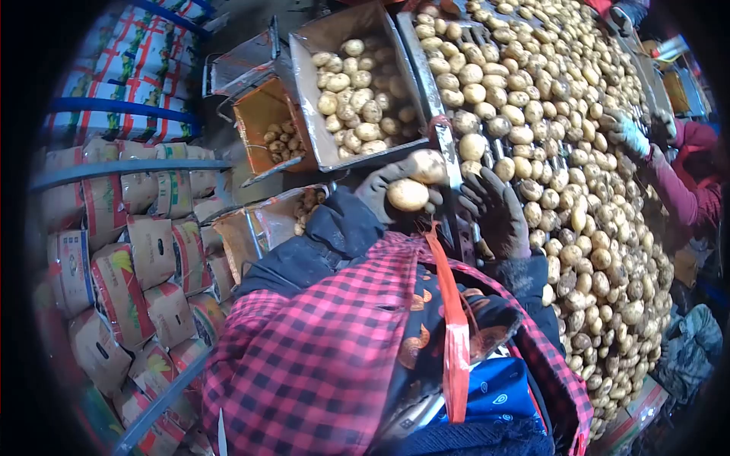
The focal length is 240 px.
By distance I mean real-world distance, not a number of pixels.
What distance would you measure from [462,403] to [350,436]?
6.3 cm

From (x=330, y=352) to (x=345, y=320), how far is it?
0.03 m

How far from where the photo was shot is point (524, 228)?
0.31 m

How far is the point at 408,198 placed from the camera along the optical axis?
1.068 ft

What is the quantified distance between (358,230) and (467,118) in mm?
315

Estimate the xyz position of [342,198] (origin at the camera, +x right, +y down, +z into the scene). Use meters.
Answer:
(-0.060, -0.051, 0.335)

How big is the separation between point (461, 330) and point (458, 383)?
0.03m

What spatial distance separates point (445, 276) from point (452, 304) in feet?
0.09

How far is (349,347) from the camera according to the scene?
0.14 metres

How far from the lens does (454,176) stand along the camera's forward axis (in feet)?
1.38

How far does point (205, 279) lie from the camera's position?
40.88 inches

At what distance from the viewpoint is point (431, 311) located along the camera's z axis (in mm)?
202

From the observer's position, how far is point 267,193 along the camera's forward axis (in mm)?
1362

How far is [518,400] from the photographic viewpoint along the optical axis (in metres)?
0.09

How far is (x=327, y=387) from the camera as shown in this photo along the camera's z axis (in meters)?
0.11

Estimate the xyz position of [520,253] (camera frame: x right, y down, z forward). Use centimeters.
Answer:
(21.5, 3.2, 32.1)

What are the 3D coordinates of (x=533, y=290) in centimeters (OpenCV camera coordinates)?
(24.4, 9.3, 31.6)
